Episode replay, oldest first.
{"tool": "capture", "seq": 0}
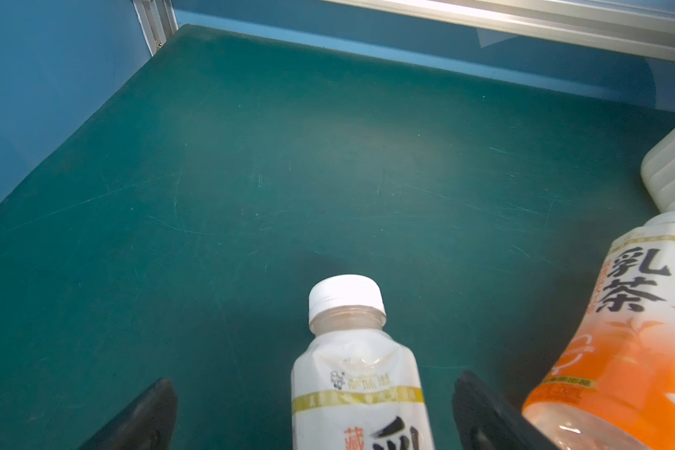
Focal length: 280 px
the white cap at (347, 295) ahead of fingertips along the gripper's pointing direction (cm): 4.7
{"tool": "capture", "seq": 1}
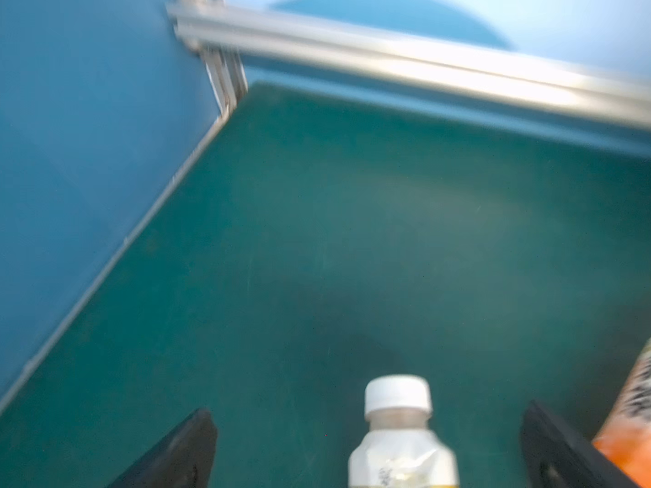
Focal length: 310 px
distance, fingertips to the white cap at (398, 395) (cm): 10.3
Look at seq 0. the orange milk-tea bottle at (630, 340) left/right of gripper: right
